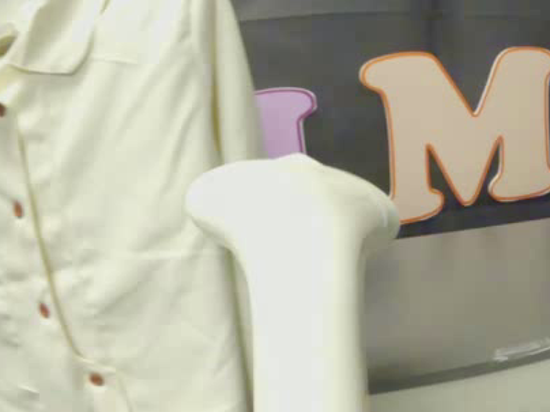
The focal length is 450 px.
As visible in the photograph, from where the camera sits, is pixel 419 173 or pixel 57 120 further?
pixel 419 173

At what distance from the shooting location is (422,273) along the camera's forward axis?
0.49 metres

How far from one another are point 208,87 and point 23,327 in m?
0.32

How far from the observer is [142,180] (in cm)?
34.5

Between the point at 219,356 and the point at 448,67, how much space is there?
61.3 cm

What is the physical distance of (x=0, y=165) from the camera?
36.6 centimetres

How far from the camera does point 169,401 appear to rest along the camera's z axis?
35.3 cm

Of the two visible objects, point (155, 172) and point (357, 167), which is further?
point (357, 167)

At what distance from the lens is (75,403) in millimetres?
378

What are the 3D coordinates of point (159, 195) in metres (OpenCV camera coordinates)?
(-0.091, -0.011, 0.345)

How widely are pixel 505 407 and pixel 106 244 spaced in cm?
38.5

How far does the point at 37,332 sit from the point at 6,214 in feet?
0.44

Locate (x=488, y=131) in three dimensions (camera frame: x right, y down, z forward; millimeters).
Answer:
(354, -153, 684)

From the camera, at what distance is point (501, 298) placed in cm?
38.8

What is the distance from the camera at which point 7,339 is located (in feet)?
1.27

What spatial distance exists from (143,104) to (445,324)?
0.34m

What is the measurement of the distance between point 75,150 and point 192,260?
0.15 m

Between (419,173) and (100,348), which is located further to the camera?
(419,173)

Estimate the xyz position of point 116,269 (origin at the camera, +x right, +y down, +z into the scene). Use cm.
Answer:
(-13.3, 5.8, 35.3)

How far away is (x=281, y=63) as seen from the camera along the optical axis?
681mm

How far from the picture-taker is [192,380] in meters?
0.35
